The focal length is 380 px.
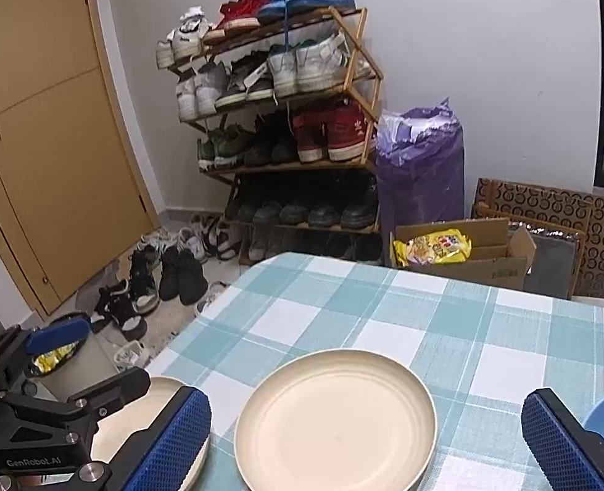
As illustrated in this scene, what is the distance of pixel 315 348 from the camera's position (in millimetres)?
451

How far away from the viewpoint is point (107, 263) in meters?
1.92

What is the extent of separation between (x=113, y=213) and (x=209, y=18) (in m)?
1.14

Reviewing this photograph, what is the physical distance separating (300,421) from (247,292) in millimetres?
266

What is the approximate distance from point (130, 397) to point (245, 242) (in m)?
1.40

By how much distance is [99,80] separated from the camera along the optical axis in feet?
5.54

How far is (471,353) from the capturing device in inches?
14.99

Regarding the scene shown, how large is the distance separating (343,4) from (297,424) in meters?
1.00

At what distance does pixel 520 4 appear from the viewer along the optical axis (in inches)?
28.73

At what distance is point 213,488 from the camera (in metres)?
0.31

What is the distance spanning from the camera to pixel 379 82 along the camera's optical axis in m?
1.05

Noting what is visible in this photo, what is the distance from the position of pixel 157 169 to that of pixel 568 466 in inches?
88.85

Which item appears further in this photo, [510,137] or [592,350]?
[510,137]

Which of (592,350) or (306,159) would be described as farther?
(306,159)

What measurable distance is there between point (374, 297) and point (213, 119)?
1.19 metres

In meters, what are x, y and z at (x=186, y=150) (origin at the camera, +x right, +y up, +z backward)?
(-0.601, 0.491, -1.838)

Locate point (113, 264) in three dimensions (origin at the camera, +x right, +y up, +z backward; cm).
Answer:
(-105.6, -7.8, -191.1)

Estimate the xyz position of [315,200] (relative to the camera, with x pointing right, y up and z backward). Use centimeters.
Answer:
(4.3, 14.9, -123.6)

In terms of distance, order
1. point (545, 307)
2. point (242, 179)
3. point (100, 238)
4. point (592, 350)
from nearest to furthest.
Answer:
point (592, 350) → point (545, 307) → point (242, 179) → point (100, 238)

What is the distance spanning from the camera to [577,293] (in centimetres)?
92.6

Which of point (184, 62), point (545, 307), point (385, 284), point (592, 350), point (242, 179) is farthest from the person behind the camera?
point (242, 179)

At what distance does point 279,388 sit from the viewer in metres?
0.39

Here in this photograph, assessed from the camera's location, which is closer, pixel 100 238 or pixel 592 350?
pixel 592 350
